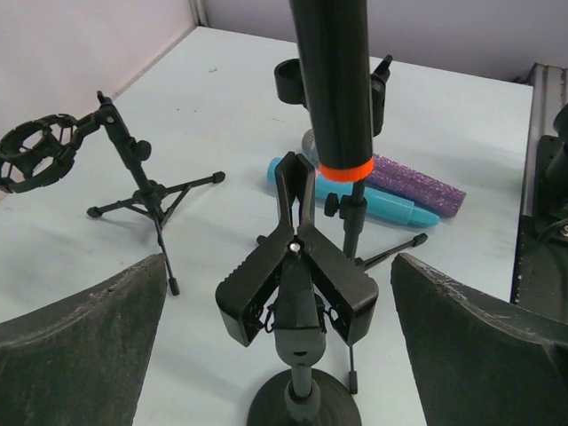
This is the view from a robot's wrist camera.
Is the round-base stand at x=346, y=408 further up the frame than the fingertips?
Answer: no
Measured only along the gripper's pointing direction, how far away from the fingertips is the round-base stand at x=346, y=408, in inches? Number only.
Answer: 0.4
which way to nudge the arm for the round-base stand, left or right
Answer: right
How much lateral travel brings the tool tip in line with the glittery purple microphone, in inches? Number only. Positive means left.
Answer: -6.0
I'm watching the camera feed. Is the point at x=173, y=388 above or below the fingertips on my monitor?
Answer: below
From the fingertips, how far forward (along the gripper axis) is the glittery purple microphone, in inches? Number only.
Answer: 11.4
